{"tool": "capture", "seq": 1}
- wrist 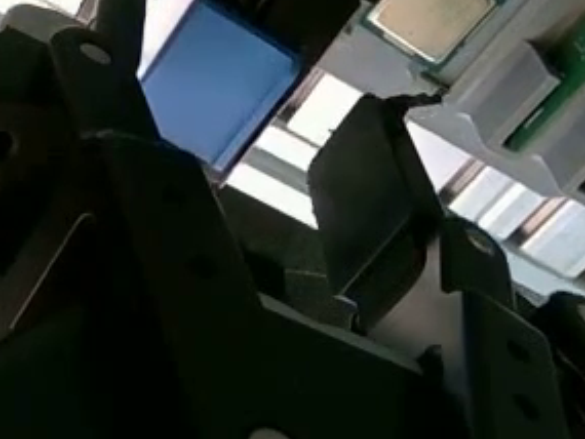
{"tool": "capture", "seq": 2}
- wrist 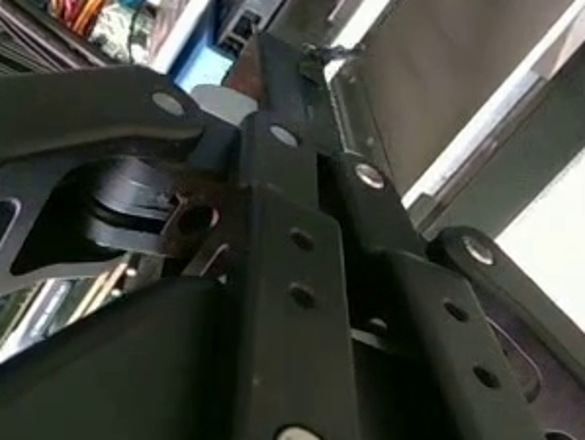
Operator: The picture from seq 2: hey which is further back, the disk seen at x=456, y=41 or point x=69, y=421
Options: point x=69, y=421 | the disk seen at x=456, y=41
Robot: the disk seen at x=456, y=41
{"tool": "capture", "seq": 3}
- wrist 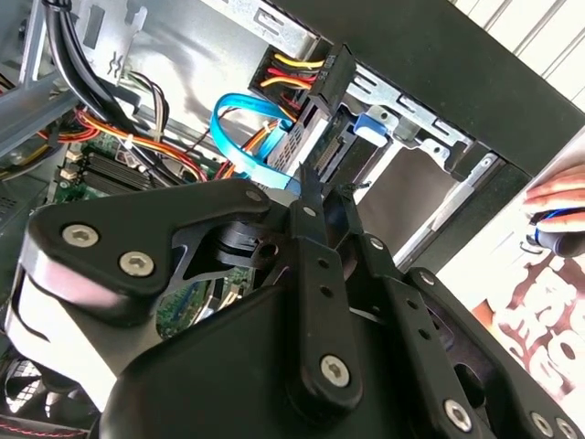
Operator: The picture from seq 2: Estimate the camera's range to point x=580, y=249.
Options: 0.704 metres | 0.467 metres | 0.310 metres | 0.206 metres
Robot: 0.467 metres
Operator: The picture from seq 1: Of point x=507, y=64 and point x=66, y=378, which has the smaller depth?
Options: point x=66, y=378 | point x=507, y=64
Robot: point x=66, y=378
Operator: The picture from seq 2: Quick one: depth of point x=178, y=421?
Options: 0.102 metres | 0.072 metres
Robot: 0.072 metres
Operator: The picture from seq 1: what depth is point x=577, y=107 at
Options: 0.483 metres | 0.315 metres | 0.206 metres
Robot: 0.315 metres
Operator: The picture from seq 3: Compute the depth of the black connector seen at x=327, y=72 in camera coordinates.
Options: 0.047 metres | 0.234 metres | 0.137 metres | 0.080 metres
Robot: 0.137 metres
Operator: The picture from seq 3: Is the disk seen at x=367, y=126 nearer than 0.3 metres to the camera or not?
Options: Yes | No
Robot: Yes
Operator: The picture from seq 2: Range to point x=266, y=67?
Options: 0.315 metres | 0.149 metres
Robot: 0.149 metres
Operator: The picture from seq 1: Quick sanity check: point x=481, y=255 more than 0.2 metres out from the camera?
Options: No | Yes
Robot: No
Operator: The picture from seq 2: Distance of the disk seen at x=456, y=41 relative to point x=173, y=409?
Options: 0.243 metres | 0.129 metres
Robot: 0.243 metres
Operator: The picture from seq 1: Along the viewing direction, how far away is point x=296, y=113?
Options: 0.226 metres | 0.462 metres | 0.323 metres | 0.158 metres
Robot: 0.323 metres
